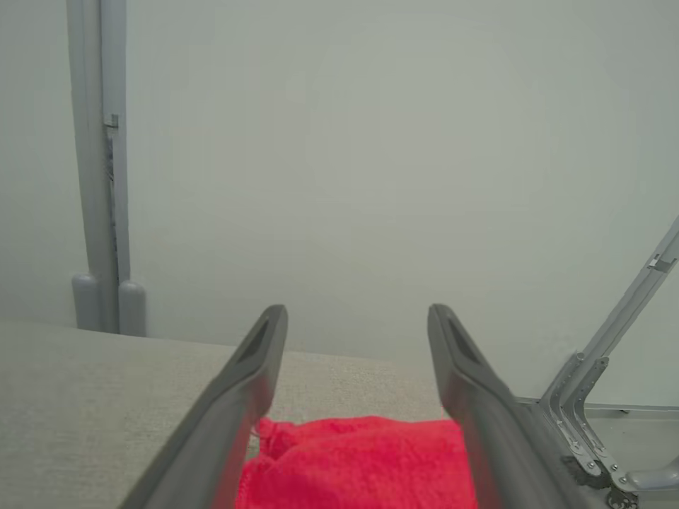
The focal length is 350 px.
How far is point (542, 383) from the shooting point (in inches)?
30.38

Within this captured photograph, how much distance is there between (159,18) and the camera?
442 mm

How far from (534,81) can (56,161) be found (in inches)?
26.81

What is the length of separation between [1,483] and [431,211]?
0.554 m

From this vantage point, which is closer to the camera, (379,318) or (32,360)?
(32,360)

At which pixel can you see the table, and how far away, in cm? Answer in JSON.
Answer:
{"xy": [40, 396], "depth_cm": 23.4}

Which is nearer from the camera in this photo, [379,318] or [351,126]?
[351,126]

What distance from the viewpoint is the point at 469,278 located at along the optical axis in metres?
0.633

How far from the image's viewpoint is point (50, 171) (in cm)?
50.5

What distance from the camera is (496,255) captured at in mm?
617

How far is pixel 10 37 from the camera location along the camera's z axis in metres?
0.436

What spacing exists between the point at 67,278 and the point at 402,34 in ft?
2.054

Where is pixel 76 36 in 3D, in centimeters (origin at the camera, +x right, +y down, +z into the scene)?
(-32.2, -26.7, 44.5)

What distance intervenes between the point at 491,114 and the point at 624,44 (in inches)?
8.08

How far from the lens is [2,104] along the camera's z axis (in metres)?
0.465

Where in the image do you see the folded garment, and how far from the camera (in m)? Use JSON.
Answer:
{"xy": [358, 459], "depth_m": 0.181}

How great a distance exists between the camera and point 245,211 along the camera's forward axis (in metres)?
0.550

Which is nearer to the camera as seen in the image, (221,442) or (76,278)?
(221,442)

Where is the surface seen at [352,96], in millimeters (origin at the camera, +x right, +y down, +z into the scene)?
(18, -215, 495)
